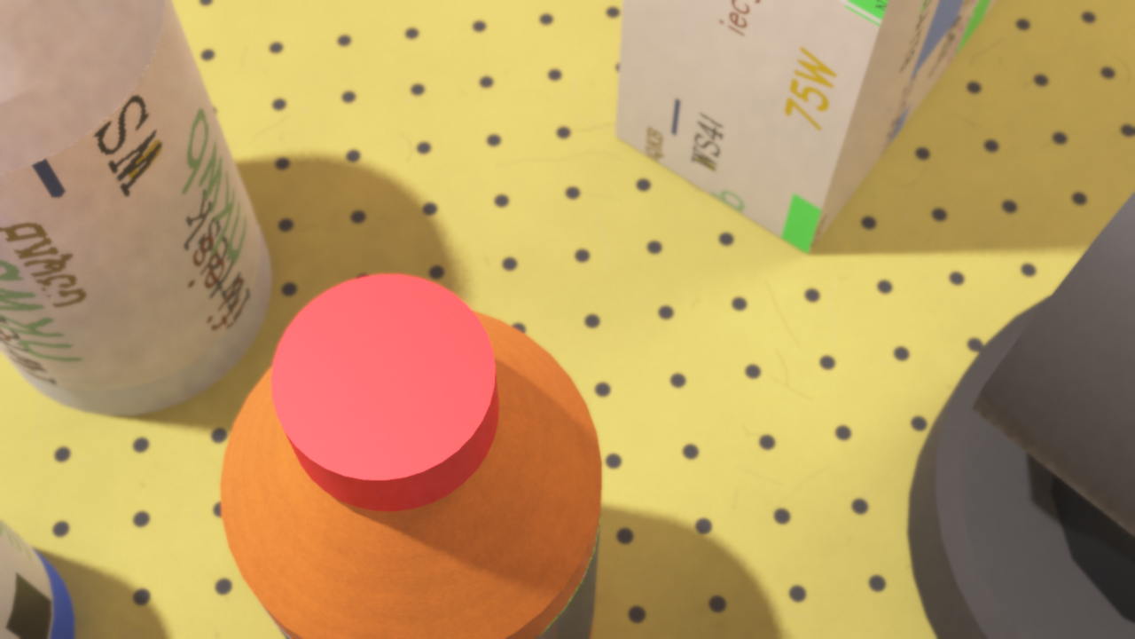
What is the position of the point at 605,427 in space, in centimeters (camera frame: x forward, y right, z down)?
(33.3, 0.9, 2.5)

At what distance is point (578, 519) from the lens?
0.739 feet

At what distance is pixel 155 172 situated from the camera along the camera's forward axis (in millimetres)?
267

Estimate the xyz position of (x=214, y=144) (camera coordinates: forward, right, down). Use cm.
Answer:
(29.2, -7.0, -3.5)

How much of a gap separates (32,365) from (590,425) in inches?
5.62

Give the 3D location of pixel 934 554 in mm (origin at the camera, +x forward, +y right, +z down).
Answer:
(297, 74, 48)

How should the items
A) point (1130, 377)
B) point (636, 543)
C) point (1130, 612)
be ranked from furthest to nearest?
point (636, 543) → point (1130, 612) → point (1130, 377)

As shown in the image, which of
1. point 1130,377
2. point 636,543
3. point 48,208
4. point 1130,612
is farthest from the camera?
point 636,543

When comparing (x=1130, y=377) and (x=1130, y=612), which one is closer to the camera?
(x=1130, y=377)

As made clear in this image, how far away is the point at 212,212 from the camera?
0.296 metres

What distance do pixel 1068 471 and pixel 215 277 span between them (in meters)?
0.175

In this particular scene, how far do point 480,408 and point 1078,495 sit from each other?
138mm

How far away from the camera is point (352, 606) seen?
0.702 ft

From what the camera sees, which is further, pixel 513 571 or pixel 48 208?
pixel 48 208

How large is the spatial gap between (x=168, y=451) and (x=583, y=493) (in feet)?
0.458

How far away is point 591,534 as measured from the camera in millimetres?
228

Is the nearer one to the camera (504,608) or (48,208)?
(504,608)

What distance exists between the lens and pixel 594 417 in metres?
0.334

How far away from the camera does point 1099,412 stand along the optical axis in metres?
0.222

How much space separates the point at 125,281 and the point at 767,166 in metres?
0.143

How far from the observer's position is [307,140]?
0.366m

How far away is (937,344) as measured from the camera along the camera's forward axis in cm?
34.2

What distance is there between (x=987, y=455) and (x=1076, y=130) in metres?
0.114
